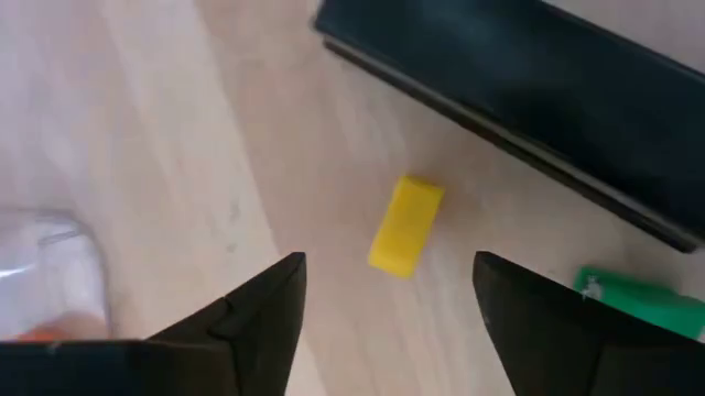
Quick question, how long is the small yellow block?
3.7 centimeters
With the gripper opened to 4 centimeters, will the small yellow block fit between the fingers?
Yes
